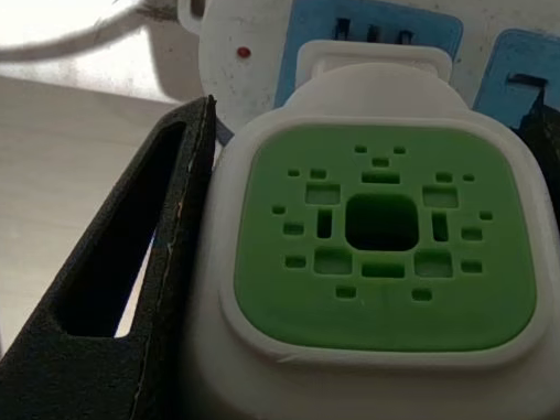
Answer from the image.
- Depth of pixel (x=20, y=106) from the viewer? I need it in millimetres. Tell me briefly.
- I'd say 1139 mm.
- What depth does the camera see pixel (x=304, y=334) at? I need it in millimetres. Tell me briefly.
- Looks like 76 mm.
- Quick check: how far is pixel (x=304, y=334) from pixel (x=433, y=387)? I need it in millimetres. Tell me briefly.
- Straight line: 14 mm.
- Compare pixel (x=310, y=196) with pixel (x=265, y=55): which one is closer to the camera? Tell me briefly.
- It's pixel (x=310, y=196).
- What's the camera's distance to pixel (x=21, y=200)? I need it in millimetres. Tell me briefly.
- Approximately 1268 mm.
